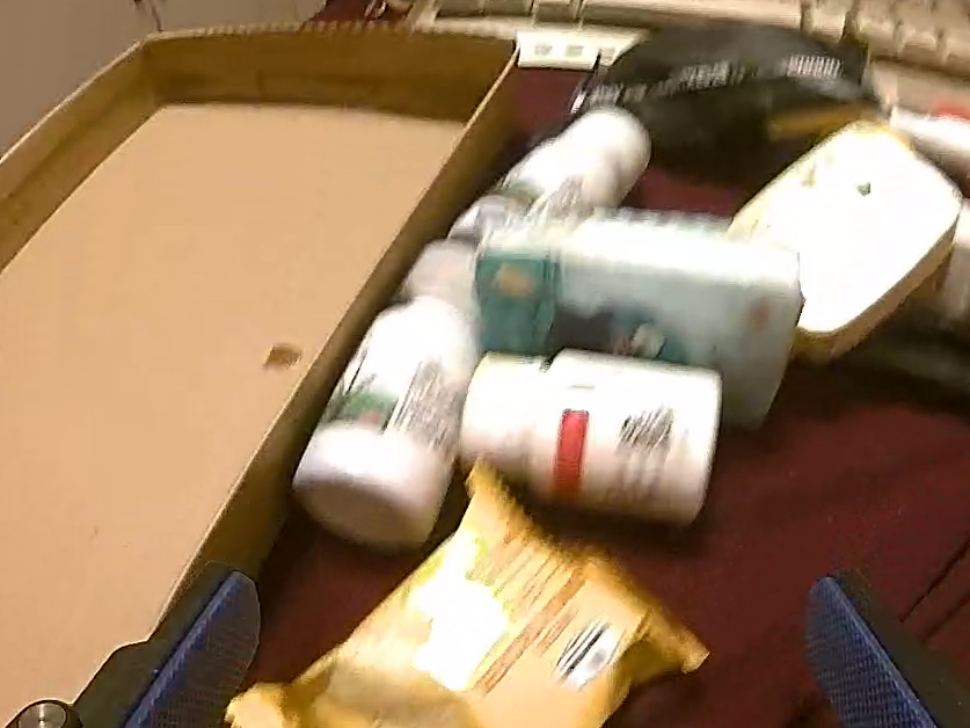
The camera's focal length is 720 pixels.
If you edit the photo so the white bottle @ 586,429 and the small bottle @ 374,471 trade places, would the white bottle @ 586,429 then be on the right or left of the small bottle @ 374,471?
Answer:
left
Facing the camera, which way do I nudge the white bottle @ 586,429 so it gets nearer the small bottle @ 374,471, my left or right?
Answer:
right
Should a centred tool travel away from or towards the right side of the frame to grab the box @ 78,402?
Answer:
away from
